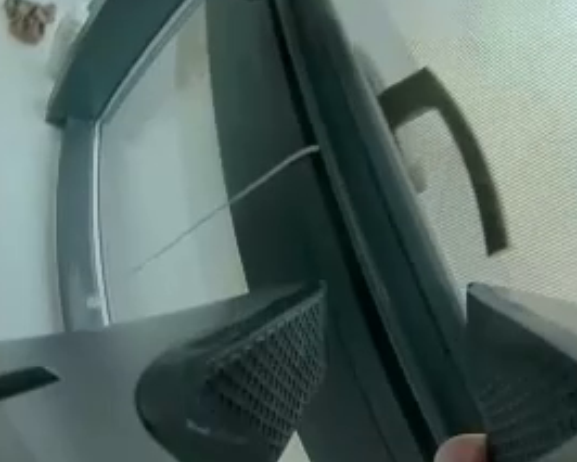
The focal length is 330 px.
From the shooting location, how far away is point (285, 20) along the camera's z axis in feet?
0.641

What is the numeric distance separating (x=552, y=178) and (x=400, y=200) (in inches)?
3.54

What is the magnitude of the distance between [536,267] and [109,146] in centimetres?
74.8

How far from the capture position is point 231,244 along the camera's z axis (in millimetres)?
378

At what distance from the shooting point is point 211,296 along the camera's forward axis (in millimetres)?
419

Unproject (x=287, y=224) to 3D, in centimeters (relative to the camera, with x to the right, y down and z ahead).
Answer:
(-0.1, -0.4, 20.0)

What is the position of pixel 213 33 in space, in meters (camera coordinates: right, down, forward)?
(-0.080, -0.176, 0.277)

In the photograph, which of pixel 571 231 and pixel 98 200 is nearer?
pixel 571 231

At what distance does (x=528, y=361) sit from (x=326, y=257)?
113 millimetres

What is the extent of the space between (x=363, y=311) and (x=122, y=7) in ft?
1.896

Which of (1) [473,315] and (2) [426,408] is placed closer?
(1) [473,315]

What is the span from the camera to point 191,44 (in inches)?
17.93

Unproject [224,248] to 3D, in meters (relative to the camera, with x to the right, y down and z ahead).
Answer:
(-0.071, 0.020, 0.390)

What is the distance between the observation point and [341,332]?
17.6 centimetres

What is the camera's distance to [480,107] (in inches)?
6.59

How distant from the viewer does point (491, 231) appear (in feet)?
0.573

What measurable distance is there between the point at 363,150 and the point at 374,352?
102 mm

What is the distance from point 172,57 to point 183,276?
1.093ft

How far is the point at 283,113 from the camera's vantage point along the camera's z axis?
0.647 feet

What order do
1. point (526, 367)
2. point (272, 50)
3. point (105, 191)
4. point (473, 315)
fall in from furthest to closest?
point (105, 191) → point (272, 50) → point (473, 315) → point (526, 367)

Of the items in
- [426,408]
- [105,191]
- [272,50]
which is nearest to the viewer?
[426,408]

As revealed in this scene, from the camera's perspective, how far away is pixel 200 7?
45.0 centimetres

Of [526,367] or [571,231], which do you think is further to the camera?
[571,231]
